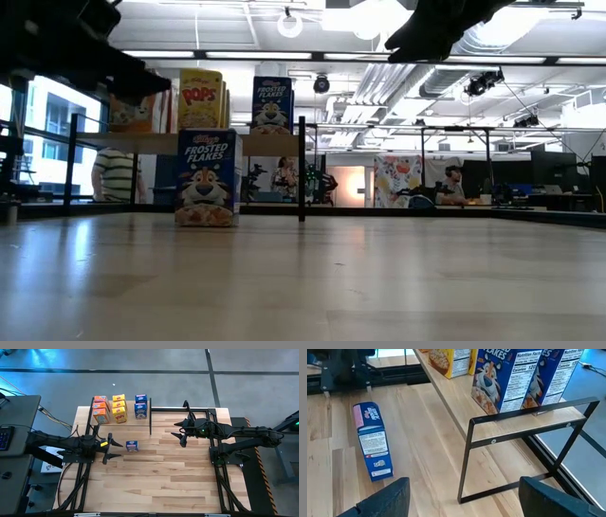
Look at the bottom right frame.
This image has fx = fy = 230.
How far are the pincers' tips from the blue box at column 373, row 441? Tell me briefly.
Around 267 millimeters to the blue box at column 373, row 441.
